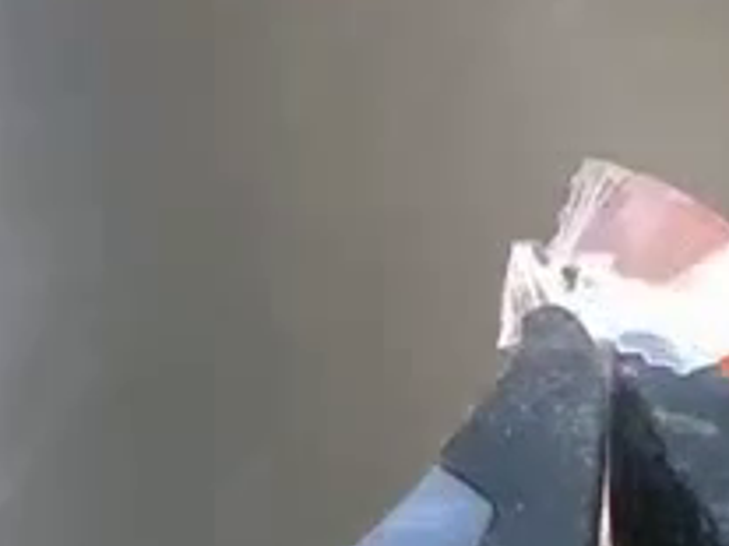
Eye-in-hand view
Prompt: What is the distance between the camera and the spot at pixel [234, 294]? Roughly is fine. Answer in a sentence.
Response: The camera's distance to the spot at pixel [234, 294] comes out to 290 millimetres.

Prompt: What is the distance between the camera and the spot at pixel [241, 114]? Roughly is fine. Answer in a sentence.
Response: The camera's distance to the spot at pixel [241, 114] comes out to 286 millimetres.

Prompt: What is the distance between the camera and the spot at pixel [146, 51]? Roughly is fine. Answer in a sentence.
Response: The camera's distance to the spot at pixel [146, 51] comes out to 298 millimetres.

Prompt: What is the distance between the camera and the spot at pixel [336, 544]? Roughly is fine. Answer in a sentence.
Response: The camera's distance to the spot at pixel [336, 544] comes out to 281 millimetres.

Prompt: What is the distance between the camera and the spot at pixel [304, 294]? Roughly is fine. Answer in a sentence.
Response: The camera's distance to the spot at pixel [304, 294] comes out to 281 millimetres.

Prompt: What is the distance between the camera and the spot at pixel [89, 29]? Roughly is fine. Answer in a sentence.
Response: The camera's distance to the spot at pixel [89, 29] comes out to 307 millimetres.

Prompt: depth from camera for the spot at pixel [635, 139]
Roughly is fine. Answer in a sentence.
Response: As far as I can tell, the spot at pixel [635, 139] is 240 millimetres from the camera.

